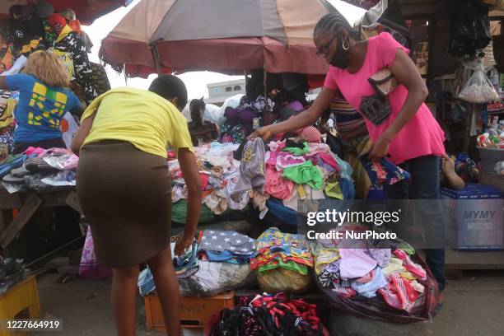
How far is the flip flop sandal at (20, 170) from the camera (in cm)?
299.6
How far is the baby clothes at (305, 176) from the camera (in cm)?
322.3
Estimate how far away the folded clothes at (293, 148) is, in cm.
362.3
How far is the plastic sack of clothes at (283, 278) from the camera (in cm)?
242.5
